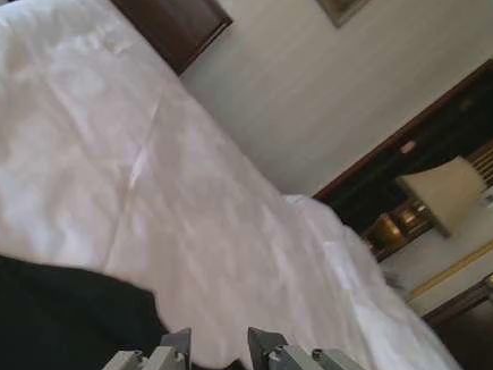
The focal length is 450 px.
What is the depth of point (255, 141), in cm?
358.0
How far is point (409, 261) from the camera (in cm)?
260.8
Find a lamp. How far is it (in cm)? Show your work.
Position in the image: (449, 188)
Endpoints: (425, 206), (471, 166)
Span in the image = √((471 − 425)² + (206 − 166)²) = 61 px
Real span ≈ 32.0 cm
Depth = focal length × real span / span in the image = 450 × 32.0 / 61 = 236.1 cm
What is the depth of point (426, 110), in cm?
343.6
